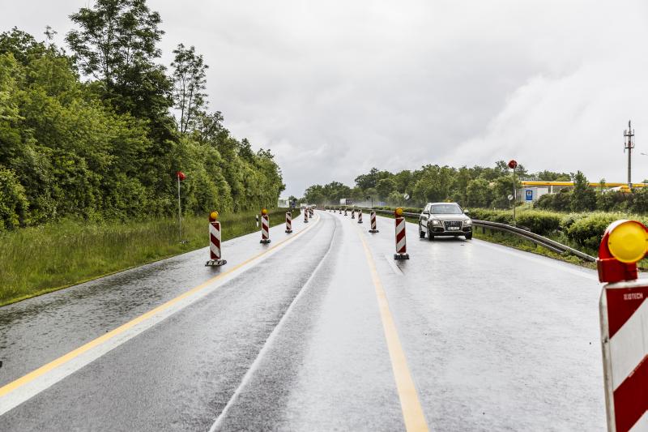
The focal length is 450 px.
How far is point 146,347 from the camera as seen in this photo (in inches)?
195

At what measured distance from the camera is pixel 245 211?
212 feet

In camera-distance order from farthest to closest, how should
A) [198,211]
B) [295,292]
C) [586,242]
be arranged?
1. [198,211]
2. [586,242]
3. [295,292]

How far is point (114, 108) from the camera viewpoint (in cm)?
2714

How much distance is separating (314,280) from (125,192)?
61.2 ft

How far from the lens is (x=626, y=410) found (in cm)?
205

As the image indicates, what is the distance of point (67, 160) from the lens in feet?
60.7

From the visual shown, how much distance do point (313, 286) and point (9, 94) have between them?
13.1 meters

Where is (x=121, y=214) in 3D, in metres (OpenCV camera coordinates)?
(-10.46, -0.08, 23.39)

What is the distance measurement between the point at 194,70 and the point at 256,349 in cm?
5134

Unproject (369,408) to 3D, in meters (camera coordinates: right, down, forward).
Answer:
(0.34, 1.42, 3.34)

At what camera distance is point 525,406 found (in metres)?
3.36

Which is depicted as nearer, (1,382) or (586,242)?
(1,382)

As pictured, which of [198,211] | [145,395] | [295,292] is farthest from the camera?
[198,211]

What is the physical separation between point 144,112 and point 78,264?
1945cm

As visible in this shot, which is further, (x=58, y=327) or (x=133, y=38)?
(x=133, y=38)

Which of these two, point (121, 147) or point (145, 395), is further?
point (121, 147)

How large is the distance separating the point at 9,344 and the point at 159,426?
3.27 metres

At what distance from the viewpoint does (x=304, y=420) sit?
3154 mm

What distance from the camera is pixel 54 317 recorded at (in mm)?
6473

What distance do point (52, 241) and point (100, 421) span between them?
11.2m

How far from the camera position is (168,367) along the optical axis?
430cm

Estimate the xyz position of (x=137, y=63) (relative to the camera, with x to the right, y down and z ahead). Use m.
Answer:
(-11.65, -9.50, 28.19)
